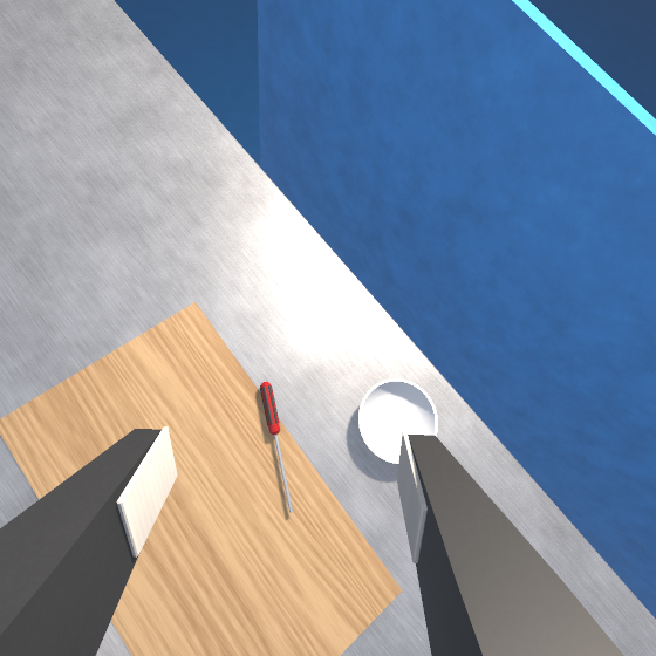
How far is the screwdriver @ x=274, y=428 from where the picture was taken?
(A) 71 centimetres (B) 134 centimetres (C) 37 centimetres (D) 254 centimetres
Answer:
(C) 37 centimetres
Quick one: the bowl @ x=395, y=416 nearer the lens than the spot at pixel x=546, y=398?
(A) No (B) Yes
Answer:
(B) Yes
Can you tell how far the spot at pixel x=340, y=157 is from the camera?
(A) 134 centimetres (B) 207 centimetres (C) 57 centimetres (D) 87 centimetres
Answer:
(D) 87 centimetres
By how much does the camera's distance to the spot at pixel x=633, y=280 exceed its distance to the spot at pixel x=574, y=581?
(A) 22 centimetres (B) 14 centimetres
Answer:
(B) 14 centimetres
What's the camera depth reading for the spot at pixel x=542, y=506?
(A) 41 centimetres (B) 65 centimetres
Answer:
(A) 41 centimetres
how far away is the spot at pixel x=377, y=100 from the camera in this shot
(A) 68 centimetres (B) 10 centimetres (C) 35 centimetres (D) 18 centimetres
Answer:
(A) 68 centimetres
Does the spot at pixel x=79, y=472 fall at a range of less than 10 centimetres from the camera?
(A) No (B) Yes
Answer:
(B) Yes
